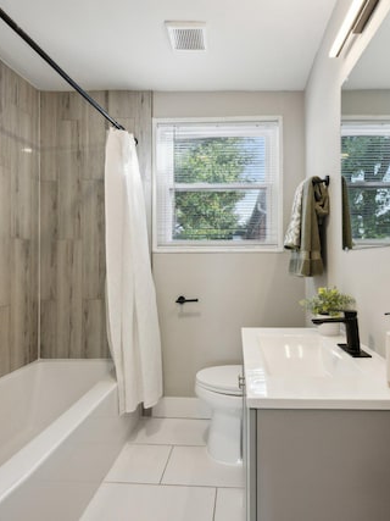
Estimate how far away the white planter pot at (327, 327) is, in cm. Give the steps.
Edge pixels: (314, 324), (342, 324)
True size ≈ 13.3 cm
Size in pixels = 342 - 314 = 28 px
Focal length ≈ 330 px
Depth = focal length × true size / size in pixels = 330 × 13.3 / 28 = 156.8 cm
